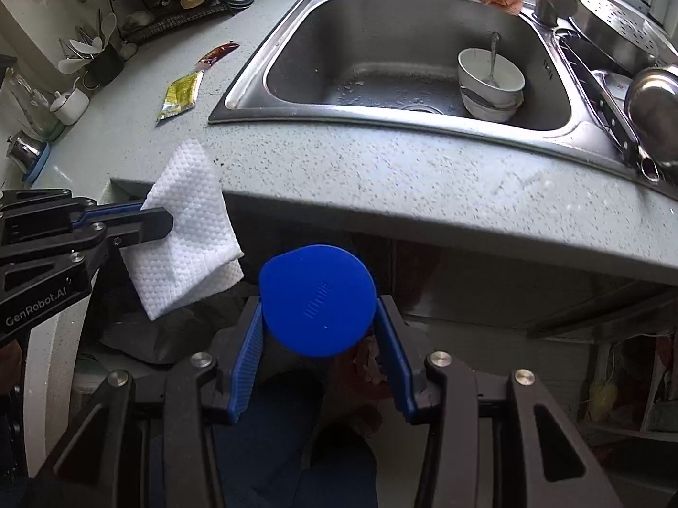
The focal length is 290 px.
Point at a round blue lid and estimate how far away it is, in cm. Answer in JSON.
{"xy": [317, 307], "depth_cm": 10.4}
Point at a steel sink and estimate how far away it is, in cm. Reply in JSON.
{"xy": [319, 13], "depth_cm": 43.1}
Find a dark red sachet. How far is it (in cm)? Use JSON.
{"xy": [219, 54], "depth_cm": 38.4}
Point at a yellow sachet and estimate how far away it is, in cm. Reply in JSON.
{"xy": [181, 94], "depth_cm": 35.5}
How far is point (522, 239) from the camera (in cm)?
18.5
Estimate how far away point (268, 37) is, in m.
0.371
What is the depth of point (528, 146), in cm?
20.6
